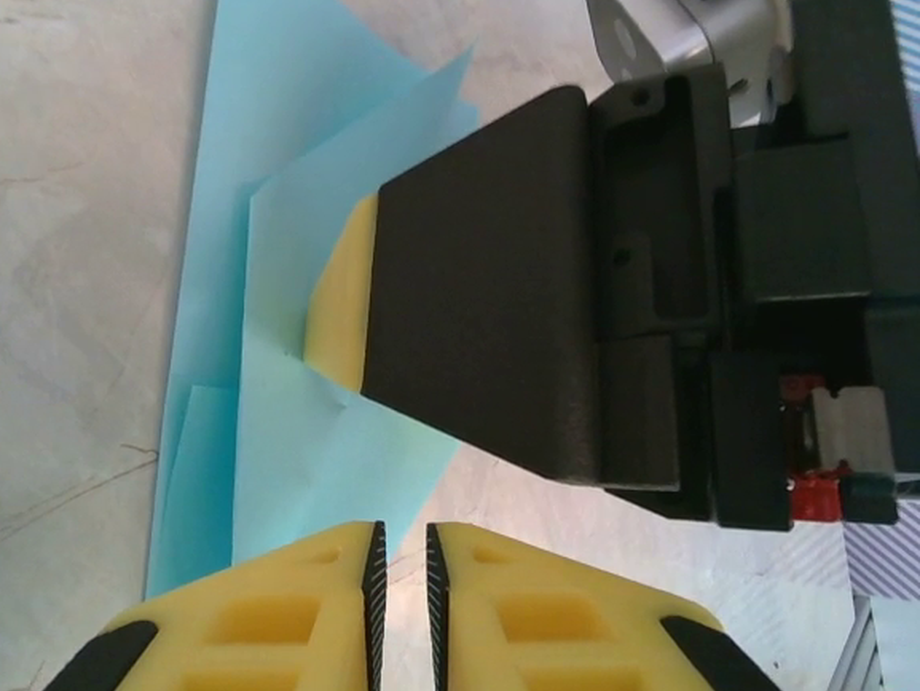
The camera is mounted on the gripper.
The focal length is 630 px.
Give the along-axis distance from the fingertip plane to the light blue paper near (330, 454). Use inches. 1.9
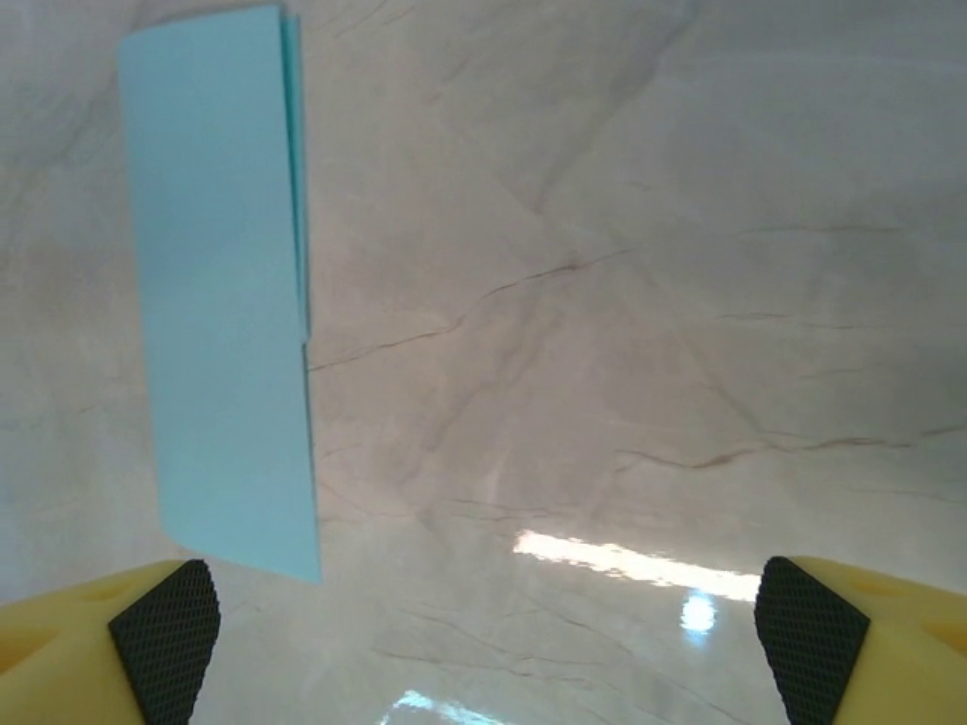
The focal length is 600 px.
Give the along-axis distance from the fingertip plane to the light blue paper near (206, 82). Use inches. 6.2
